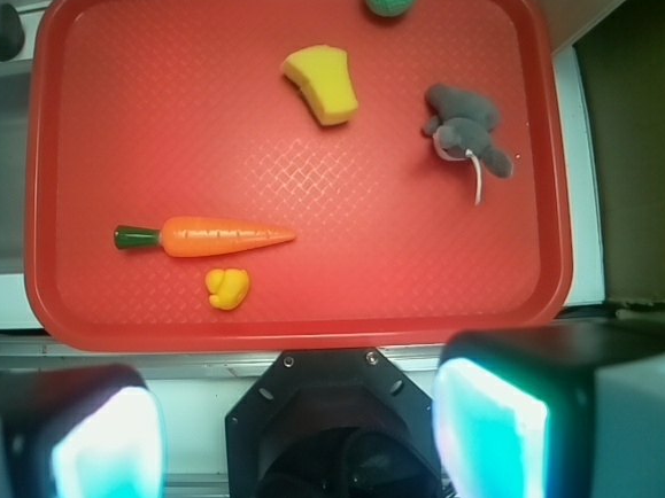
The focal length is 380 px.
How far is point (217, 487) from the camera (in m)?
0.302
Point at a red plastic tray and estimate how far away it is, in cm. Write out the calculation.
Position in the image: (299, 316)
Edges: (28, 162), (563, 162)
Apparent size = 563 - 28 = 535 px
Physical size ≈ 42.0 cm
Depth = focal length * physical size / apparent size = 380 * 42.0 / 535 = 29.8 cm
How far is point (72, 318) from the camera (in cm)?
28.7
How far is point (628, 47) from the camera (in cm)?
26.3
